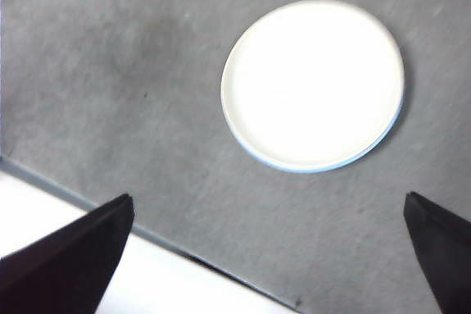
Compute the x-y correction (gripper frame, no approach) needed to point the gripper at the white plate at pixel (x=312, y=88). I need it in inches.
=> right: 2.0 inches, then down: 2.2 inches
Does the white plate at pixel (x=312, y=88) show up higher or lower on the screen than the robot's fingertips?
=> higher
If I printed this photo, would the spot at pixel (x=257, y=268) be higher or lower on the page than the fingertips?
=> lower
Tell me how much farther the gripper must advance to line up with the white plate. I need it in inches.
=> 12.5 inches
